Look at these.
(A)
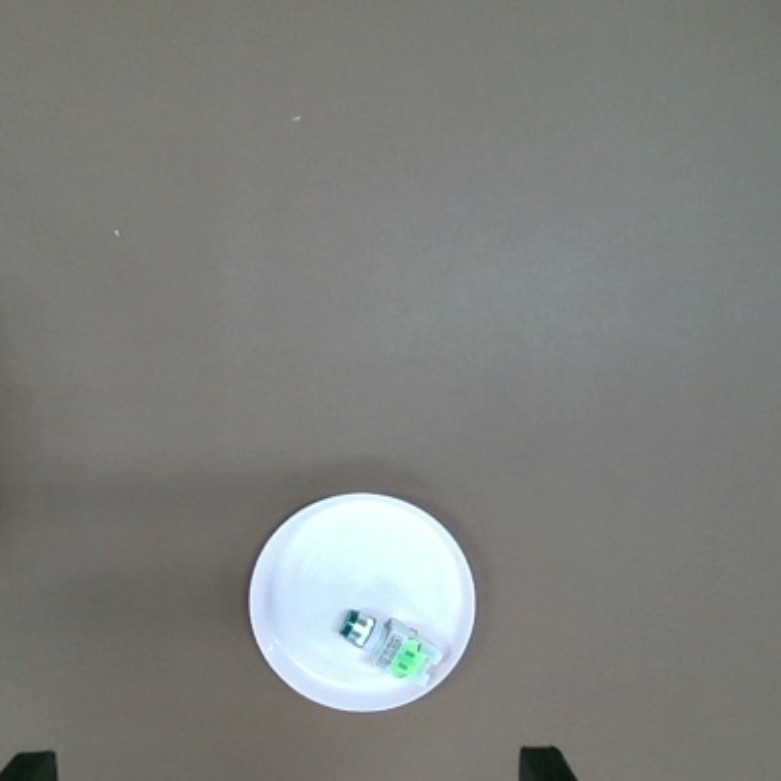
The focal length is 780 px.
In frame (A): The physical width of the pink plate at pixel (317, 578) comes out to 18.6 centimetres.
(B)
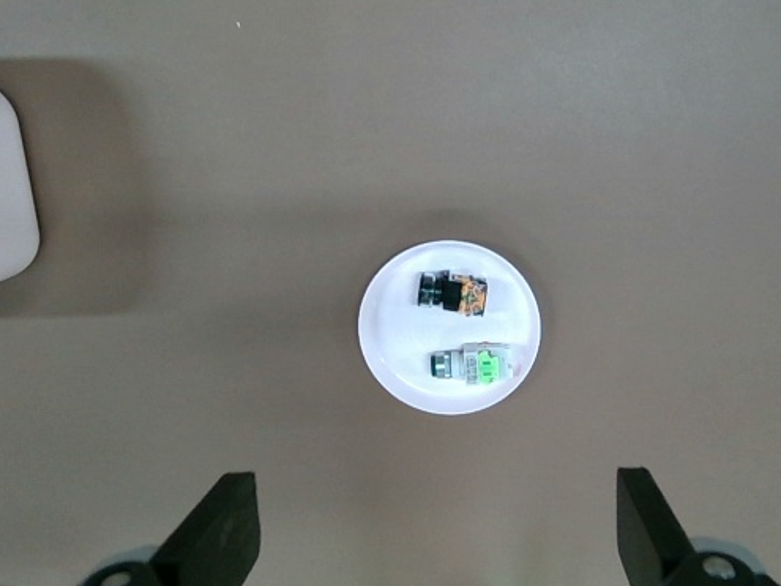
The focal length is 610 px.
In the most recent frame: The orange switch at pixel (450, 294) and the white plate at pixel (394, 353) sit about 9.2 centimetres from each other.
